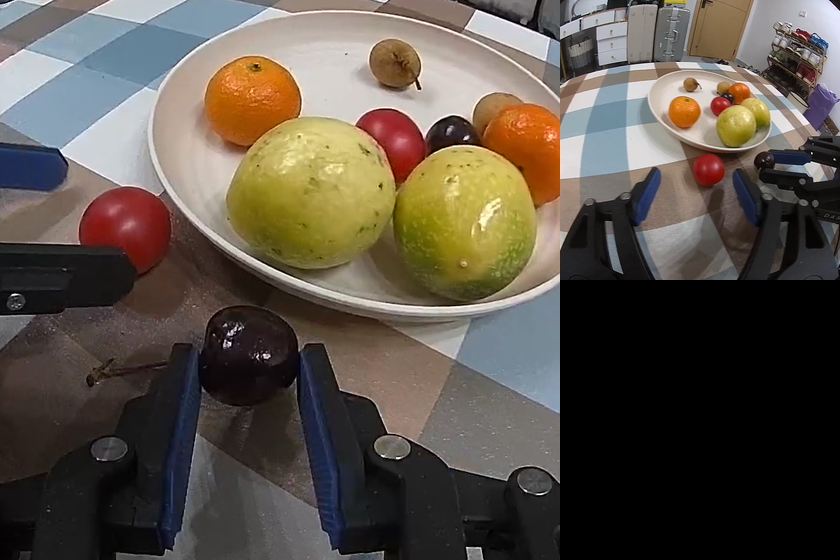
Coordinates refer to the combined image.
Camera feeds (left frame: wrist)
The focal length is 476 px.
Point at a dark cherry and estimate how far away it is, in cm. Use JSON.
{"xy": [250, 355], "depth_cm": 12.4}
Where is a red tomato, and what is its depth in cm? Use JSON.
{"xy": [126, 225], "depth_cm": 16.6}
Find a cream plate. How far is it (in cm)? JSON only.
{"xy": [194, 173], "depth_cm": 21.1}
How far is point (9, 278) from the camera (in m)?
0.108
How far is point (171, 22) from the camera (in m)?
0.343
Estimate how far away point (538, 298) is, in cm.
17.4
